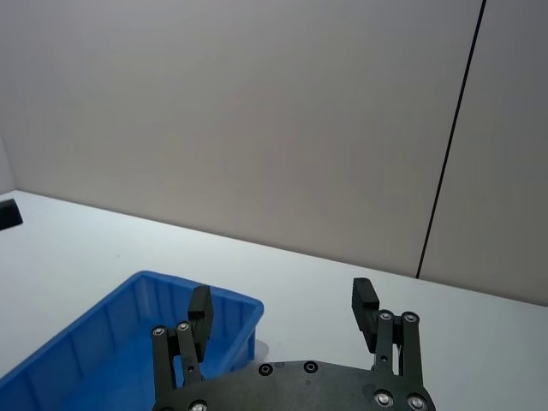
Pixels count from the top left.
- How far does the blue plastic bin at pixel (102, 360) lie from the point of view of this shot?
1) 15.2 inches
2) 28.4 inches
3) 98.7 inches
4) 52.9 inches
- 1
